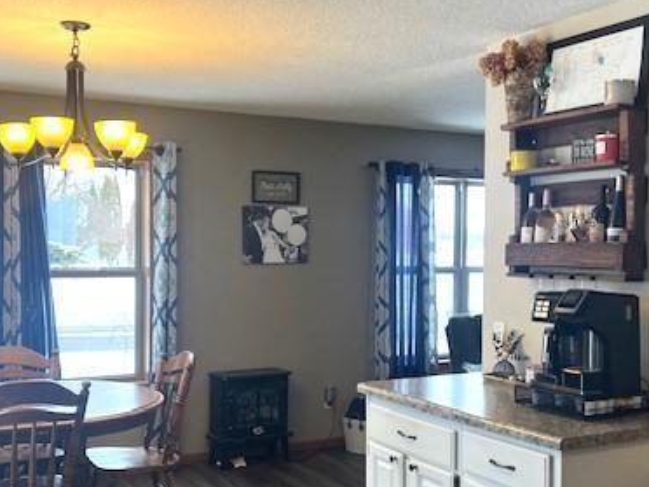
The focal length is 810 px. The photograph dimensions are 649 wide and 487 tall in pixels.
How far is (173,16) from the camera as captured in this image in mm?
3339

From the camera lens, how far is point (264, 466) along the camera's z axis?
550cm

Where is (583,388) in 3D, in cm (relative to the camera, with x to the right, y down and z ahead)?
(86, 48, 273)

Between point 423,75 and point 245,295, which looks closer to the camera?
point 423,75

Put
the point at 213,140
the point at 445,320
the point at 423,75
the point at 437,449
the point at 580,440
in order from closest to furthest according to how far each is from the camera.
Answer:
the point at 580,440 → the point at 437,449 → the point at 423,75 → the point at 213,140 → the point at 445,320

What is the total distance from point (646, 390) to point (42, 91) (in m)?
3.87

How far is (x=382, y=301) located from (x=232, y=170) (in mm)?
1529

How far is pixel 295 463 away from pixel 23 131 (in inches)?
124

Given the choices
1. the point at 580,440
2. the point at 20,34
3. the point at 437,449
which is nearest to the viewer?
the point at 580,440

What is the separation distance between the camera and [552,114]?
3.28 meters

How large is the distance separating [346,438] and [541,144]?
3206mm

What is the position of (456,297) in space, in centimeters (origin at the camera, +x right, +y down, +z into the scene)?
(110, 46, 687)

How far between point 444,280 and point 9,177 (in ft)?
11.7

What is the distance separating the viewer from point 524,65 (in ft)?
11.1

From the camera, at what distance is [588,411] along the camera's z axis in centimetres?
272

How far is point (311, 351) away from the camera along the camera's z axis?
606cm

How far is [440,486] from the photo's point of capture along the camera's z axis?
117 inches

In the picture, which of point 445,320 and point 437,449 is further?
point 445,320

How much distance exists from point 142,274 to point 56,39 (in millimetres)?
2159

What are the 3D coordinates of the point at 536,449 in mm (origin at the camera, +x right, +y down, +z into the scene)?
(667, 649, 2567)

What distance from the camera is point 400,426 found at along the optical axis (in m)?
3.20

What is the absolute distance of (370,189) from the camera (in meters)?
6.32

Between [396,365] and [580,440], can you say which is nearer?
[580,440]
